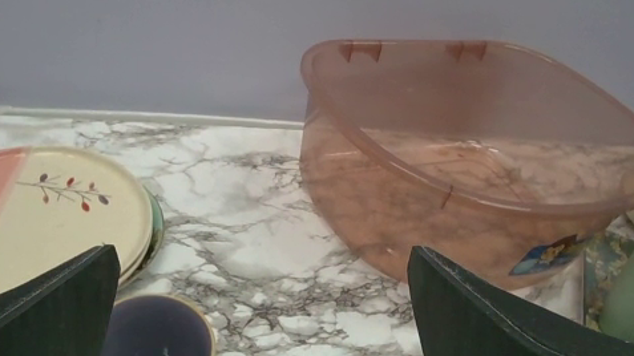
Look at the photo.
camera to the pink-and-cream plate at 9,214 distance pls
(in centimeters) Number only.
49.3

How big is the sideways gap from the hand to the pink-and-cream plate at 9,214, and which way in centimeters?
left 25.5

